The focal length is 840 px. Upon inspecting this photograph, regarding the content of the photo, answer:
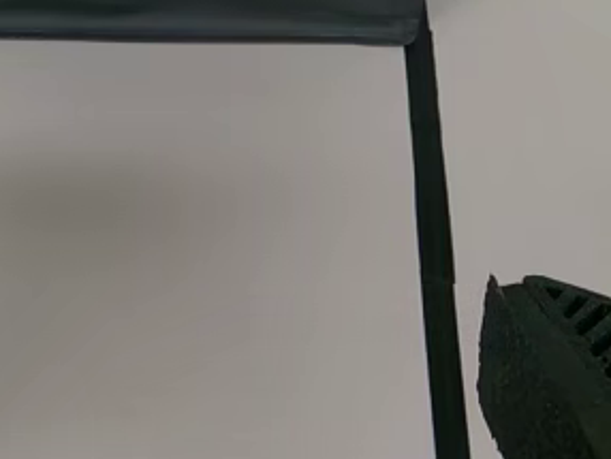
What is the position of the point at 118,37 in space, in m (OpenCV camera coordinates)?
(-0.119, -0.122, 0.529)

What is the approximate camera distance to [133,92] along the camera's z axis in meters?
0.516

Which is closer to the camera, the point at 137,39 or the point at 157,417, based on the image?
the point at 157,417

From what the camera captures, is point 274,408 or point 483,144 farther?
point 483,144

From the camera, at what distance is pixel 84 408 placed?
42.7 centimetres

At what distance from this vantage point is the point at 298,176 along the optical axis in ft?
1.632

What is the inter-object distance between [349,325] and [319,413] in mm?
51

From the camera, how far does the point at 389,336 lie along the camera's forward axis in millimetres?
457

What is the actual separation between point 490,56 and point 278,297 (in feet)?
0.705

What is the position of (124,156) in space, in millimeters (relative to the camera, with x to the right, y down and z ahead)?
(-108, -43, 496)

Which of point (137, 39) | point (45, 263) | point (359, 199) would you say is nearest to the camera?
point (45, 263)

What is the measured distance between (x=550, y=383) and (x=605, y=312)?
0.056ft

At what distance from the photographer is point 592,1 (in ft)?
1.873

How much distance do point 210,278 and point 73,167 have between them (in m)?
0.109

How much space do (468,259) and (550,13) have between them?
0.192m

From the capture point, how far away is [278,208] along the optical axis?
48.7cm

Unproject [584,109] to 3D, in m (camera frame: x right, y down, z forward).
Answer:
(0.172, -0.074, 0.531)

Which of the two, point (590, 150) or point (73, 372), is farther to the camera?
point (590, 150)

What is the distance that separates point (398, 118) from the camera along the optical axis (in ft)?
1.705

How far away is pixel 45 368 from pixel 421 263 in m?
0.214

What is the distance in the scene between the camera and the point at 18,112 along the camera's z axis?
505 mm

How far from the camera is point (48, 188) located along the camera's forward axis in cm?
48.3

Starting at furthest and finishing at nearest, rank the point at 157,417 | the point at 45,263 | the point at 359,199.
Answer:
1. the point at 359,199
2. the point at 45,263
3. the point at 157,417
